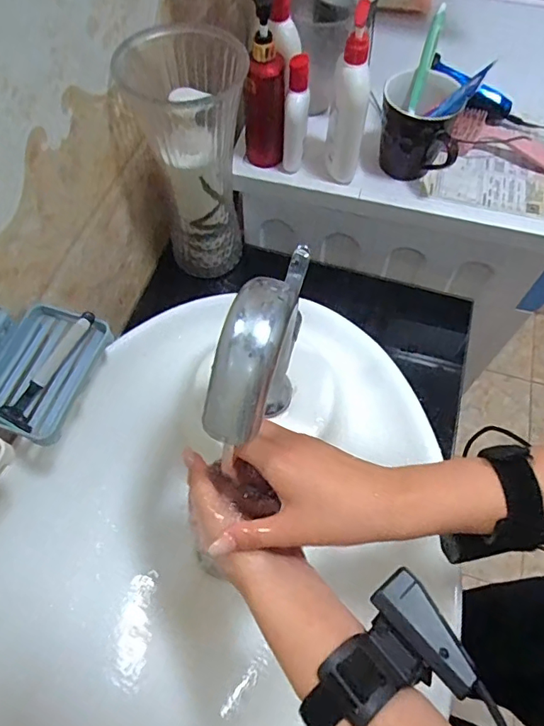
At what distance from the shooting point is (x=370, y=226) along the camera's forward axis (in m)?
0.69

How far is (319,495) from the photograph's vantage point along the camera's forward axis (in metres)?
0.31

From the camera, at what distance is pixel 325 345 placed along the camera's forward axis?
528mm

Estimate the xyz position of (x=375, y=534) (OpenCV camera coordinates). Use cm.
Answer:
(6.3, 10.4, 30.0)

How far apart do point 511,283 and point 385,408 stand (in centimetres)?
35.3

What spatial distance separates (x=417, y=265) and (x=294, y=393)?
351mm

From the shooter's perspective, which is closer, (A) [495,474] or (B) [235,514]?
(A) [495,474]

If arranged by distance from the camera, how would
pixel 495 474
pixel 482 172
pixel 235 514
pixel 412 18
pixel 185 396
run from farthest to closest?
pixel 412 18, pixel 482 172, pixel 185 396, pixel 235 514, pixel 495 474

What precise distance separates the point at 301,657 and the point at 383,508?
0.10 metres

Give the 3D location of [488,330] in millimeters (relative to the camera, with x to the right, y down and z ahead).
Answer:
(346, -52, 789)

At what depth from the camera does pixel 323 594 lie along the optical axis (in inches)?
12.59

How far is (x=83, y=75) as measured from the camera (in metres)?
0.47

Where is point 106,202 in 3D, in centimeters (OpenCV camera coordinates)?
(-19.6, -19.0, 58.4)

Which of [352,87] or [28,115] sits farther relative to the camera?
[352,87]

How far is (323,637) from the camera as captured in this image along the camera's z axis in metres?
0.29

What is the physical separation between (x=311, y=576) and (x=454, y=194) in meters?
0.54

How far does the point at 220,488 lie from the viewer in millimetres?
356

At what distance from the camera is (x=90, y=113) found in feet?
1.64

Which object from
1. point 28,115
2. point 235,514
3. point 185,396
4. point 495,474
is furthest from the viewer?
point 185,396

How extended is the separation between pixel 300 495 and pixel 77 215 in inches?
15.59

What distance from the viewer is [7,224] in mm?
437

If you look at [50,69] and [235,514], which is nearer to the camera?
[235,514]

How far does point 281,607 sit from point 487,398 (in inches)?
48.77
